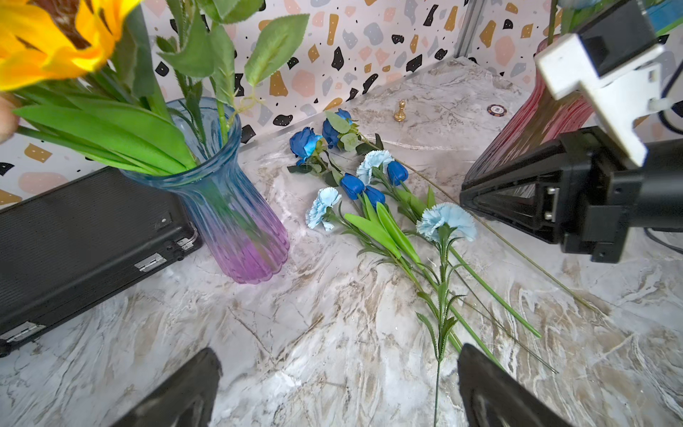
Determine whether the red vase near (525, 130) is located at a distance greater than 20 cm from the camera. Write 1 for yes and 0 for no.
Answer:
1
What distance separates the surface at (111, 299) from the camera? Report lengths in cm.
Answer:
35.5
The worktop near (295, 332) and the surface at (420, 118): which is further from the camera?
Answer:
surface at (420, 118)
In this picture, how far from the camera is the blue-purple vase near (236, 221)? Report lengths in cm.
Answer:
25.8
Camera distance of the surface at (221, 66)? Report lengths in cm.
Answer:
16.6
